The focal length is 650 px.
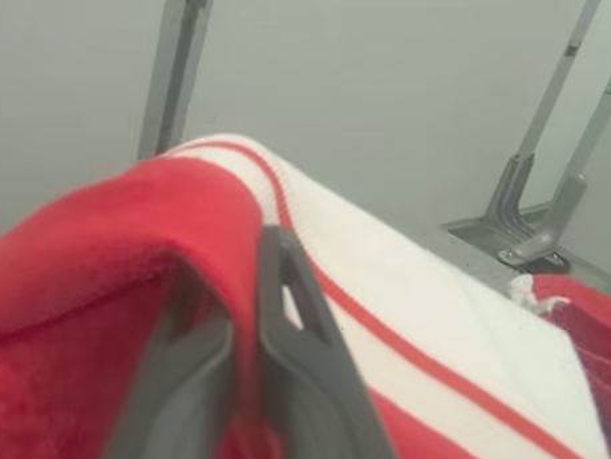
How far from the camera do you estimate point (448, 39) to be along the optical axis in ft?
3.359

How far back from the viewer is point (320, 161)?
96.3 cm

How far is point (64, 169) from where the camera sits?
0.690 m

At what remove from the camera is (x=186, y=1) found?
684 mm

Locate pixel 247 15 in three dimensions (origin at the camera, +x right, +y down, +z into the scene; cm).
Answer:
(-6.6, -24.7, 74.4)

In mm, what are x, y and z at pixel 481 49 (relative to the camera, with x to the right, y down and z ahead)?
(293, -297, 1097)

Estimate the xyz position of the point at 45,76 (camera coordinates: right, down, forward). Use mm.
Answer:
(-256, -149, 622)

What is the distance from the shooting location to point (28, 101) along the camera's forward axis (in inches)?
24.55

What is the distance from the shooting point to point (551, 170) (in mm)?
1370

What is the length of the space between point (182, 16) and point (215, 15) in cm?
4.2

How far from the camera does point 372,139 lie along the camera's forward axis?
3.355 ft

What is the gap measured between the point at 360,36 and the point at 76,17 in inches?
16.19

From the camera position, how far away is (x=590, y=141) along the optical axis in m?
1.281

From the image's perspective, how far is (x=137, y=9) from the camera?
650mm
